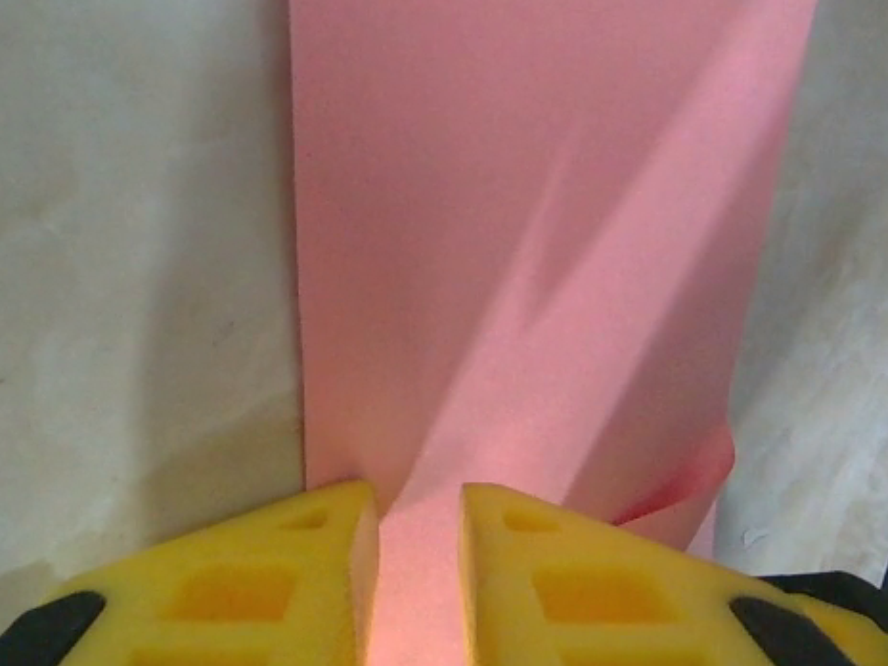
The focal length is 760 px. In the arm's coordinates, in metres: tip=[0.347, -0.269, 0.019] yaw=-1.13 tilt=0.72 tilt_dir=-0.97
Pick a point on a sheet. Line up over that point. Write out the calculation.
Sheet: pixel (555, 201)
Spot straight below the gripper: (397, 505)
Gap right in the picture ≈ 0.026 m
Gap up in the picture ≈ 0.035 m
Picture right, in the arm's axes = (cos(yaw), sin(yaw)) = (cos(-1.13), sin(-1.13)) = (0.427, -0.904)
Picture up, in the arm's axes = (-sin(yaw), cos(yaw)) = (0.904, 0.427)
Move = gap right * picture right + gap up * picture up = 0.026 * (0.427, -0.904) + 0.035 * (0.904, 0.427) = (0.043, -0.009) m
New position = tip + move = (0.347, -0.269) + (0.043, -0.009) = (0.390, -0.278) m
Distance to move = sqrt(0.043^2 + (-0.009)^2) = 0.044 m
Lined up before the move (within 0.02 m)? 0.044 >= 0.02, so no
